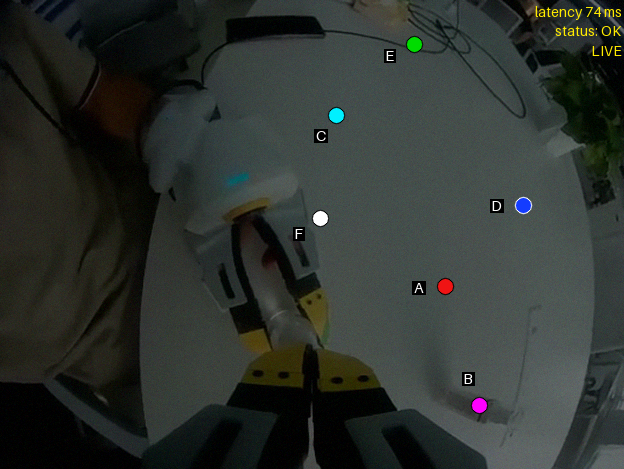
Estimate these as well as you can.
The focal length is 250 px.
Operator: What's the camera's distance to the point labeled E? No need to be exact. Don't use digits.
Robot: Thirty-nine centimetres
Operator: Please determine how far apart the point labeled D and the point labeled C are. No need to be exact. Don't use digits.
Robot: Forty centimetres
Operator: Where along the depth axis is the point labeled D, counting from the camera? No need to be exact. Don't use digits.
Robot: Thirty-six centimetres
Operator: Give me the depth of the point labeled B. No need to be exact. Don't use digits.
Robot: Seventeen centimetres
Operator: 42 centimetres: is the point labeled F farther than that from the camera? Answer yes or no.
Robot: No
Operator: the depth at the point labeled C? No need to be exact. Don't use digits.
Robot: Twenty-nine centimetres
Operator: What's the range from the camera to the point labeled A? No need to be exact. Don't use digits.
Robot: Twenty-seven centimetres
